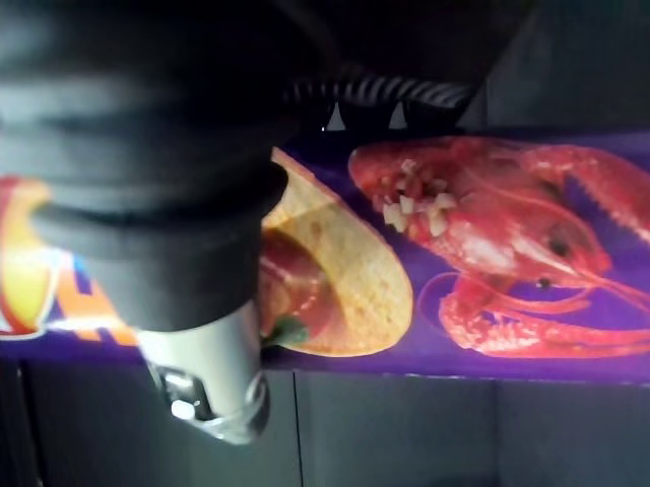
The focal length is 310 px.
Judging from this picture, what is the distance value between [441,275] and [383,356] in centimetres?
2.9

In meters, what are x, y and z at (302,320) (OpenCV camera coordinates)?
(-0.004, 0.018, 0.086)

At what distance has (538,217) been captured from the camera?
7.7 centimetres

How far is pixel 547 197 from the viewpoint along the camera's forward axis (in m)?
0.077

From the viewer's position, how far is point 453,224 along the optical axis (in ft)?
0.257

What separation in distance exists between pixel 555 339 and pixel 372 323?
0.159 ft

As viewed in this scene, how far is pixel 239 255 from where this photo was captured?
0.198 ft

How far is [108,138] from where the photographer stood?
0.043 m

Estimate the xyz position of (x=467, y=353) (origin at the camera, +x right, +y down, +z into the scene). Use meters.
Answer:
(0.042, 0.028, 0.086)

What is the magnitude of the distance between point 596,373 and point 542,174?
0.057 metres

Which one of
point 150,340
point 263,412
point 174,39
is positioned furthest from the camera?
point 263,412

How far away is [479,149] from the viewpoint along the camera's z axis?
79 millimetres

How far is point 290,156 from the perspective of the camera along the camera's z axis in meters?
0.082

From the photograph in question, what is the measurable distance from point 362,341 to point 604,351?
64 millimetres

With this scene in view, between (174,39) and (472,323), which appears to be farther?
(472,323)

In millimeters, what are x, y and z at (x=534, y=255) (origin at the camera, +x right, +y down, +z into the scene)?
(55, 0, 78)

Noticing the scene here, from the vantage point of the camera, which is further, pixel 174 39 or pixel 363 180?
pixel 363 180

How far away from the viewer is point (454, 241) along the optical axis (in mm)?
79

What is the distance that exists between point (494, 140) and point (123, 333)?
117 millimetres

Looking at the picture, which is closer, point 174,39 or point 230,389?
point 174,39

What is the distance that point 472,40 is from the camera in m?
0.078

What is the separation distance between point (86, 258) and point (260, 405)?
0.057 meters

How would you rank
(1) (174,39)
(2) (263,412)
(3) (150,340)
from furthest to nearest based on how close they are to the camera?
(2) (263,412), (3) (150,340), (1) (174,39)
